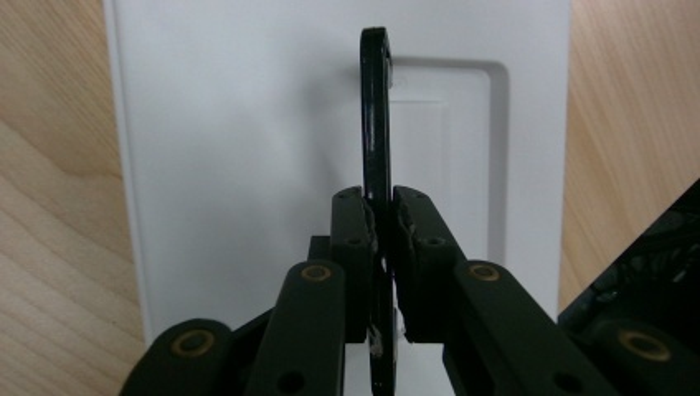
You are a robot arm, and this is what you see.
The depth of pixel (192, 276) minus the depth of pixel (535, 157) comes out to -0.04 metres.
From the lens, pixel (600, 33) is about 0.19 metres away.
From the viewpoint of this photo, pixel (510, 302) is 0.06 metres away.
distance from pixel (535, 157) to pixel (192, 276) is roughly 0.18 metres
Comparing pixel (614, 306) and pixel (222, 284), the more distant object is pixel (614, 306).
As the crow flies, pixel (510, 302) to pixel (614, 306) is 1.27 metres.
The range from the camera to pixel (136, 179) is 0.13 metres.
